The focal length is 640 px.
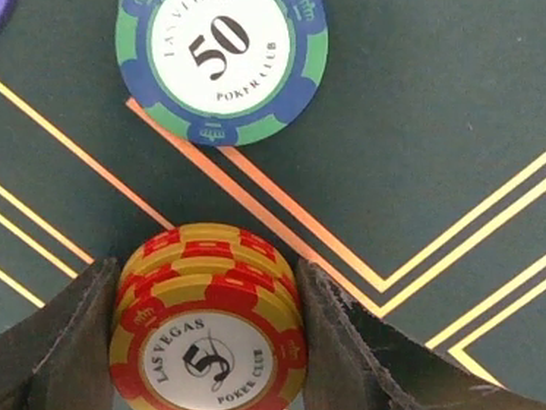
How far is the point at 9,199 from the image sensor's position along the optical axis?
142 mm

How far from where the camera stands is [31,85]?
0.13 m

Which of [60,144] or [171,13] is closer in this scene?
[171,13]

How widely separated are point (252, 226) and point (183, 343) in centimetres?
3.4

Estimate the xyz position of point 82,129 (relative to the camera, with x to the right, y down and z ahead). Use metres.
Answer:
(-0.042, -0.016, 0.135)

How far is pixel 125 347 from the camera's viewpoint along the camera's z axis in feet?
0.40

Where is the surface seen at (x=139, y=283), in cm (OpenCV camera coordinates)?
(-2.6, 1.5, 12.4)

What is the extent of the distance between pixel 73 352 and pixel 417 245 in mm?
84

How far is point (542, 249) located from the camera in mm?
148

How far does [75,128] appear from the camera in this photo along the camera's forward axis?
0.14 meters

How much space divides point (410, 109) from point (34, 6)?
0.08m

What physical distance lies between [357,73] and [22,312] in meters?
0.10

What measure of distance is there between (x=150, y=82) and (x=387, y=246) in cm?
6.5

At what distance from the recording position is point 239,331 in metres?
0.12

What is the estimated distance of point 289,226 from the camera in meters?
0.14

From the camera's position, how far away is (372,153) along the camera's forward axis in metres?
0.14

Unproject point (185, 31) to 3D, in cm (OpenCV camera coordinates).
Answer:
(-1.6, -3.2, 11.6)

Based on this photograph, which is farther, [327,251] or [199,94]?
[327,251]

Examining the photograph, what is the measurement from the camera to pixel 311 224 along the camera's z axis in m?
0.14

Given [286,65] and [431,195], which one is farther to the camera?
[431,195]
